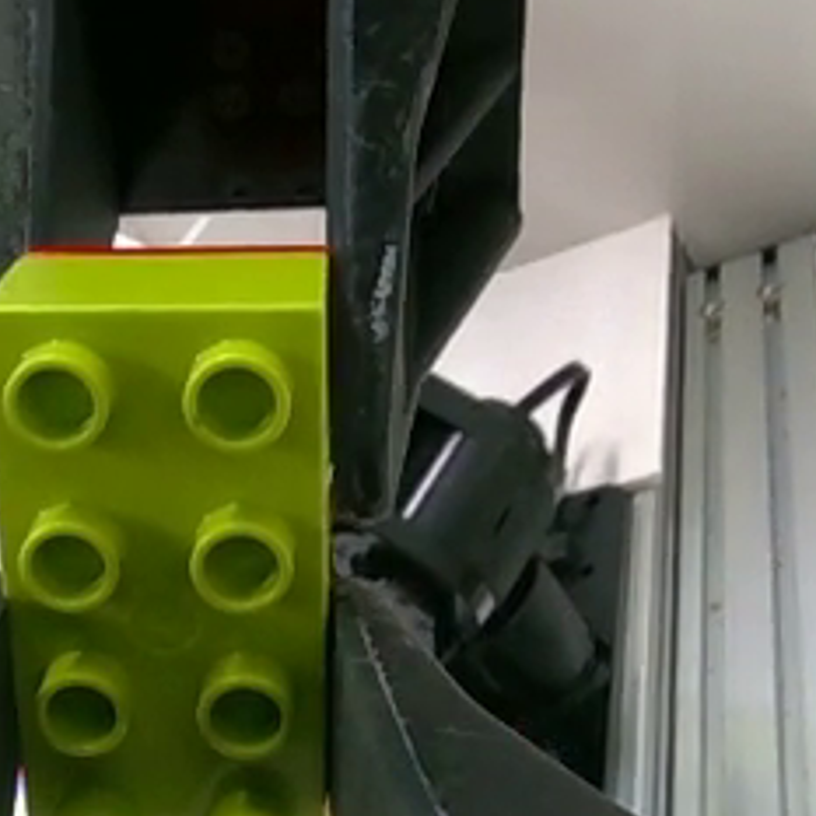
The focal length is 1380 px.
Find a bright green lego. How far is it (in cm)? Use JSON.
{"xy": [152, 379], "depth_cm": 12.3}
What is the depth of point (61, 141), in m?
0.164
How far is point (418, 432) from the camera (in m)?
0.497
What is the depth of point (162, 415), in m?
0.124
